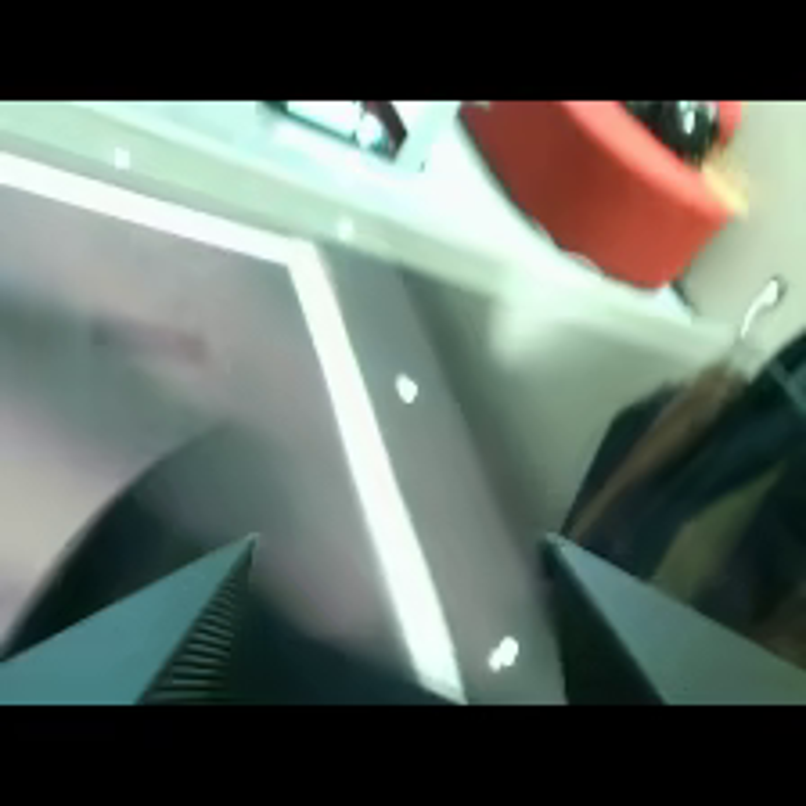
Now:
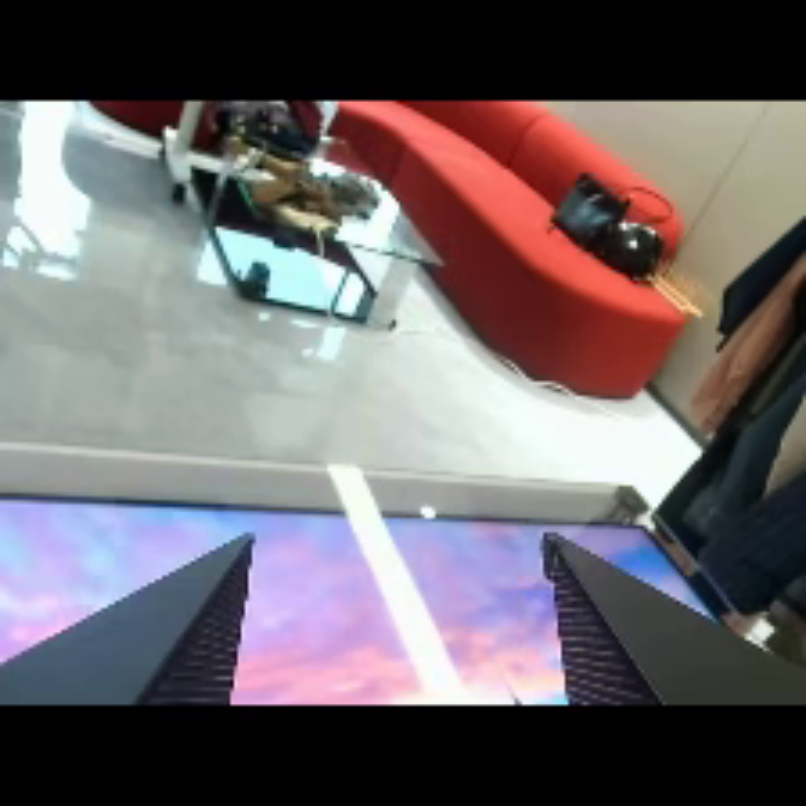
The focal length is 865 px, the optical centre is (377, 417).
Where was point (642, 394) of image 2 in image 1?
[666, 288]
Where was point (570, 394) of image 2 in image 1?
[598, 271]
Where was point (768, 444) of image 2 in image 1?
out of view
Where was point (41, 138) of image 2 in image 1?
out of view
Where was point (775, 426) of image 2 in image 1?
out of view
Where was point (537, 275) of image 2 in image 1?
[587, 135]
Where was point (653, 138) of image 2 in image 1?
out of view
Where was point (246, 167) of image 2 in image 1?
out of view
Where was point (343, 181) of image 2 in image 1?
out of view
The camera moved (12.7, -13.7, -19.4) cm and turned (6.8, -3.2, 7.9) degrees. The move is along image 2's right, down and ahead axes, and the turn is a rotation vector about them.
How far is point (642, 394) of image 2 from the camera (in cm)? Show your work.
Same point in image 1: (666, 288)
Lens distortion: small
With the camera's turn undone = (666, 288) rotated by (-6.8, 3.2, -7.9) degrees = (703, 348)
Shift in x = 703 - 642 = 61 px
Pixels from centre = 703 - 377 = 326 px
Depth = (focal length * move right - pixels from centre * move ahead) / shift = (865 * 12.7 - 326 * (-19.4)) / 61 = (10985.5 - (-6324.4)) / 61 = 17309.9 / 61 = 283.8 cm
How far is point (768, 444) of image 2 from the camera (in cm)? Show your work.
Same point in image 1: out of view, so can't triangulate
Estimated depth ≈ 105.8 cm
